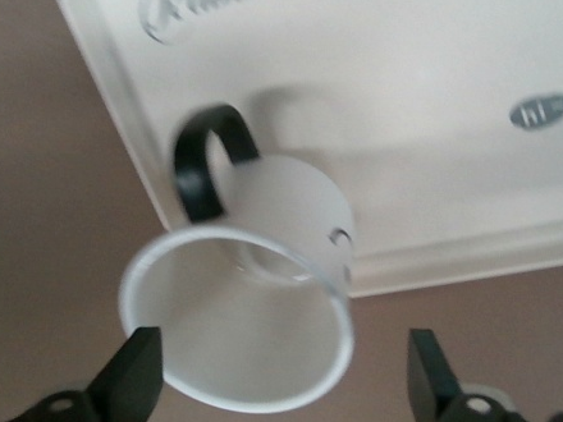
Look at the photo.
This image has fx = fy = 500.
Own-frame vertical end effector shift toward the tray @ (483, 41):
Up.
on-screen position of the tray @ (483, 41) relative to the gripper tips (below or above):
Above.
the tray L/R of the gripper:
Right.
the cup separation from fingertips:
10.3 centimetres.
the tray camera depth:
22.0 centimetres.
